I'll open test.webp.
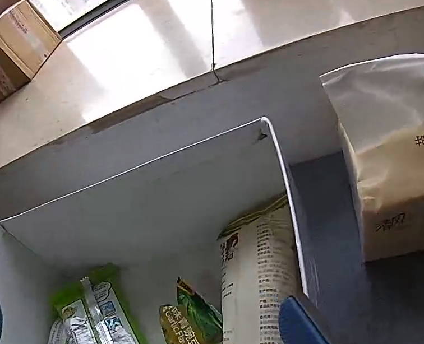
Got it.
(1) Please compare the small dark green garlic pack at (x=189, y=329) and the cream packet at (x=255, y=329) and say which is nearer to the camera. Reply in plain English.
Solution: In the depth comparison of the small dark green garlic pack at (x=189, y=329) and the cream packet at (x=255, y=329), the closer one is the cream packet.
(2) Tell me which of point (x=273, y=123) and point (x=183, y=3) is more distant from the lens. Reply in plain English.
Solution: Ranking point (x=273, y=123) and point (x=183, y=3) by depth, the farther comes out as point (x=183, y=3).
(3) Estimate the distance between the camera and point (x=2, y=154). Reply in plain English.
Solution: The z-distance from the camera to point (x=2, y=154) is 41.2 cm.
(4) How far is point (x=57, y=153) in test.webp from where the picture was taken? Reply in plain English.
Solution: The scene depth at point (x=57, y=153) in test.webp is 36.0 cm.
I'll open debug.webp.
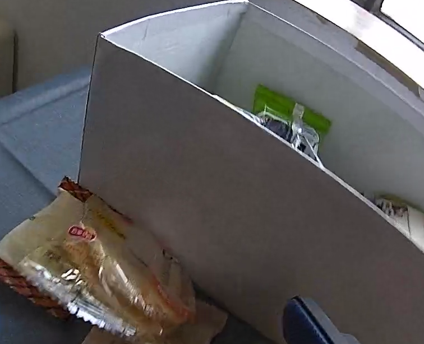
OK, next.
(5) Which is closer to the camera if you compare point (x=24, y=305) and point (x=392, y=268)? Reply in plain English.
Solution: In the depth comparison of point (x=24, y=305) and point (x=392, y=268), the closer one is point (x=392, y=268).
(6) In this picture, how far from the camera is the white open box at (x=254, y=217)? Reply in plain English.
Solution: Looking through the camera, the white open box at (x=254, y=217) is about 16.0 cm away.
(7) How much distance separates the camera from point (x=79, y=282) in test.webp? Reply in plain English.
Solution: Point (x=79, y=282) in test.webp has a depth from the camera of 33.1 cm.
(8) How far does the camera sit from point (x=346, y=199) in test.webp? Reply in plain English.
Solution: Relative to the camera, point (x=346, y=199) in test.webp sits at a depth of 30.1 cm.
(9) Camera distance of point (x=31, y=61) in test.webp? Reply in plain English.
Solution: The depth of point (x=31, y=61) in test.webp is 65.6 cm.
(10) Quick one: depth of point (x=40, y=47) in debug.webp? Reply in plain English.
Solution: Point (x=40, y=47) in debug.webp is at a depth of 61.4 cm.
